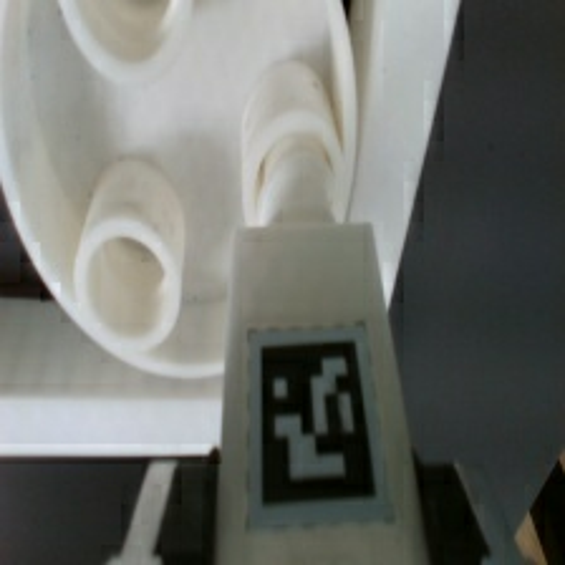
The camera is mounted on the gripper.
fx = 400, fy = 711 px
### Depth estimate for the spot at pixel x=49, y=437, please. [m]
Its depth is about 0.154 m.

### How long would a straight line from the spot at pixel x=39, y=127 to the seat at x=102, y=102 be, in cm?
I get 1.8 cm.

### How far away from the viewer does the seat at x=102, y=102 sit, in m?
Around 0.126 m.

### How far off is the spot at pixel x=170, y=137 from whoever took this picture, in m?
It's about 0.134 m away.

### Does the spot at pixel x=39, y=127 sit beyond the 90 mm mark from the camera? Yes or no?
yes

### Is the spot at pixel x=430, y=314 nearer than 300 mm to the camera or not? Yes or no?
yes

